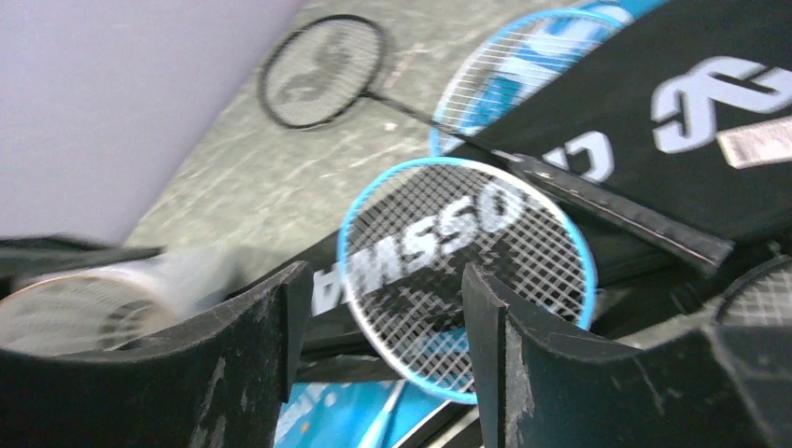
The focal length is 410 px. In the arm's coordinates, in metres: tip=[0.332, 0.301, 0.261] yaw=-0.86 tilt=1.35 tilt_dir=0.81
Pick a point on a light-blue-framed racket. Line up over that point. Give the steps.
Light-blue-framed racket: at (446, 214)
Where the gripper would land: (511, 356)
Gap right in the picture ≈ -0.046 m
Gap up in the picture ≈ 0.137 m
Picture right, in the arm's axes = (cos(yaw), sin(yaw)) = (cos(-0.86), sin(-0.86)) = (0.652, -0.758)
Picture up, in the arm's axes = (-sin(yaw), cos(yaw)) = (0.758, 0.652)
Move = gap right · picture right + gap up · picture up = -0.046 · (0.652, -0.758) + 0.137 · (0.758, 0.652) = (0.074, 0.124) m
Target = tip + move = (0.332, 0.301) + (0.074, 0.124) = (0.406, 0.425) m
Distance to move = √(0.074² + 0.124²) = 0.144 m
Lined up to begin with (within 0.02 m)? 0.144 ≥ 0.02, so no
